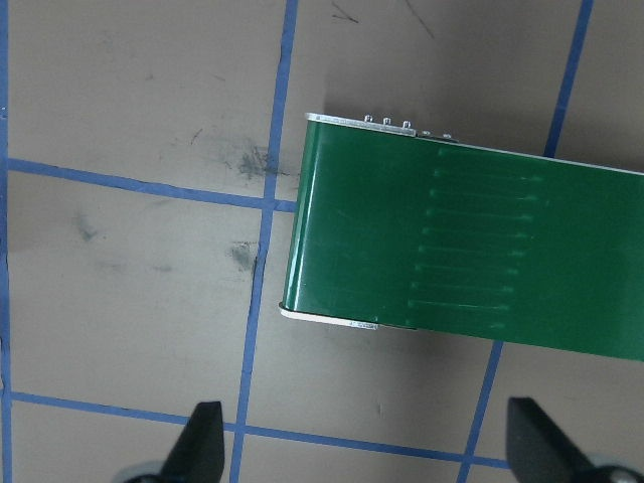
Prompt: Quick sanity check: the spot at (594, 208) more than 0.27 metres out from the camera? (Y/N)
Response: Y

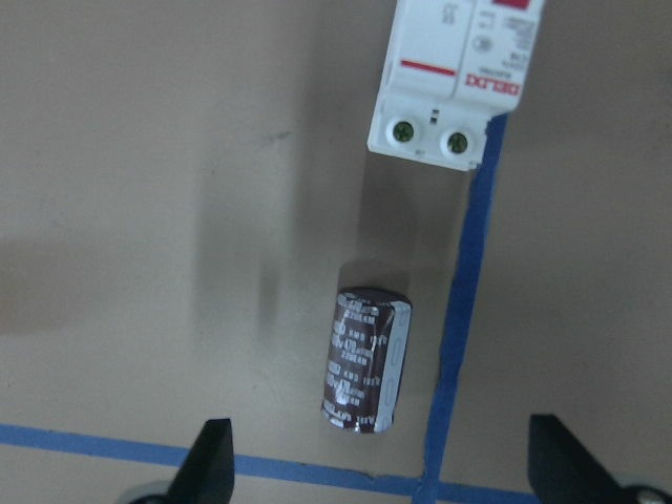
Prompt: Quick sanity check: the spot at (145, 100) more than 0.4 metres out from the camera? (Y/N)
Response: N

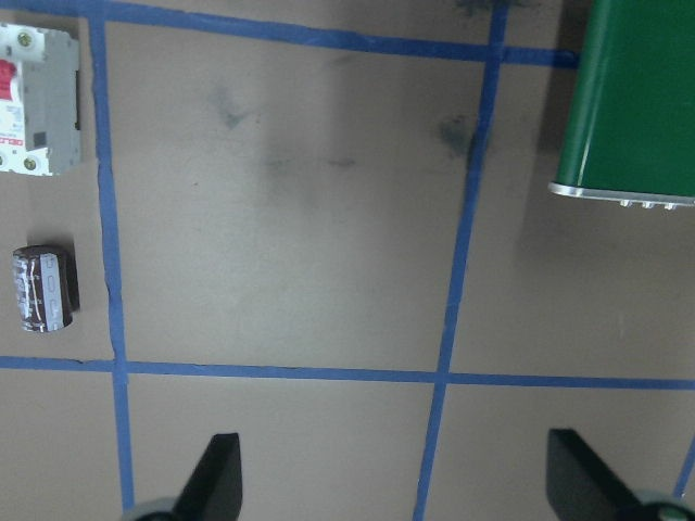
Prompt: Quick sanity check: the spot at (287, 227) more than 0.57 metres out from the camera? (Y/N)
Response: N

